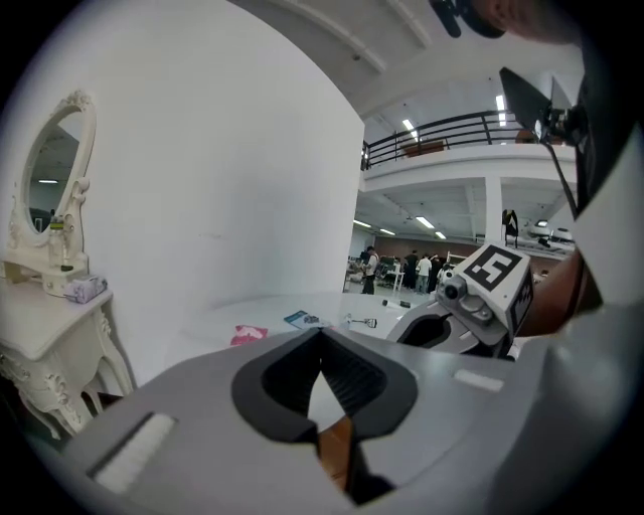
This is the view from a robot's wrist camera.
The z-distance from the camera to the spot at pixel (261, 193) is 630 mm.
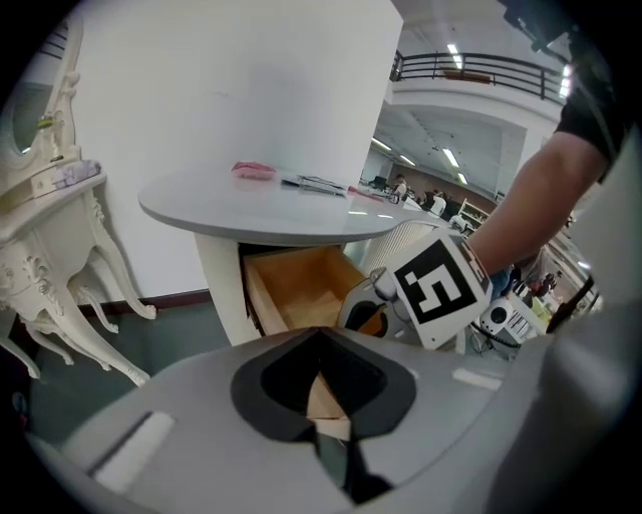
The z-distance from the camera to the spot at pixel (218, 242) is 235 mm.
